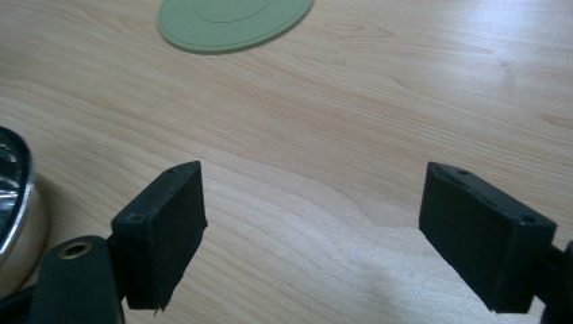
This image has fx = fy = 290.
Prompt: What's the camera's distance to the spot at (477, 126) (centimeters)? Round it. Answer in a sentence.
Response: The distance from the camera to the spot at (477, 126) is 19 cm.

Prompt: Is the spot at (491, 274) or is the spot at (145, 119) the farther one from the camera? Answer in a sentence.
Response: Between the spot at (491, 274) and the spot at (145, 119), the one lying at greater depth is the spot at (145, 119).

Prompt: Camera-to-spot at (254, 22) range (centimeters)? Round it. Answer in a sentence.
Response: Along the camera's viewing axis, the spot at (254, 22) is 27 cm out.

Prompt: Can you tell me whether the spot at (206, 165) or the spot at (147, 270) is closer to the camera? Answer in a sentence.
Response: Between the spot at (206, 165) and the spot at (147, 270), the lens is nearest to the spot at (147, 270).

